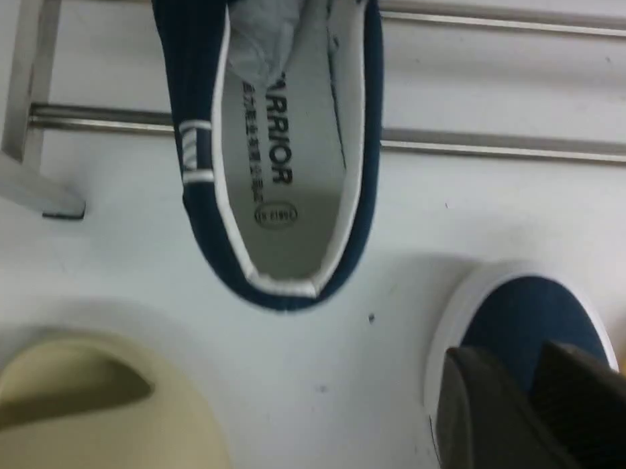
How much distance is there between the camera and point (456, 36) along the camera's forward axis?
1.179ft

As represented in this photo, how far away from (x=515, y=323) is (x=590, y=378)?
0.21 m

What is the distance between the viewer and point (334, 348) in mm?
333

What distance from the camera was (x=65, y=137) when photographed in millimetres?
336

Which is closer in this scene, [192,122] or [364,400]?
[192,122]

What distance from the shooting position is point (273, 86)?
221 millimetres

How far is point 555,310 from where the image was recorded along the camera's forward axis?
1.037ft

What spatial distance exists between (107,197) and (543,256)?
0.24 m

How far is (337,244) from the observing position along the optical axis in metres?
0.19

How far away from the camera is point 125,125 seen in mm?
332

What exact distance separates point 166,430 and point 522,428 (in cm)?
22.6

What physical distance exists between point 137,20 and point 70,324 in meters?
0.18

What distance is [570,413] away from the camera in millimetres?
102

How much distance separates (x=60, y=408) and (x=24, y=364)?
1.17 inches

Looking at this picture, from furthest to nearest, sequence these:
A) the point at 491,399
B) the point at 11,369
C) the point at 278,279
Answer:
the point at 11,369, the point at 278,279, the point at 491,399

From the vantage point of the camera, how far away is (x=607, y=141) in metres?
0.36

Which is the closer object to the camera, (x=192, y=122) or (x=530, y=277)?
(x=192, y=122)

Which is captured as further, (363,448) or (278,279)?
(363,448)

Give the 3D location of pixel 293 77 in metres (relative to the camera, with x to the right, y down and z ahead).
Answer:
(-0.007, -0.057, 0.221)

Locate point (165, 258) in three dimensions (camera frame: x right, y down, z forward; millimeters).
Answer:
(-82, 14, 332)

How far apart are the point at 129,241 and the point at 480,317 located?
192mm

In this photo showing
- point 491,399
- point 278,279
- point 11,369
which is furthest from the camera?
point 11,369

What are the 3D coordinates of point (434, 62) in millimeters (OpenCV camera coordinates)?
(70, -99, 356)
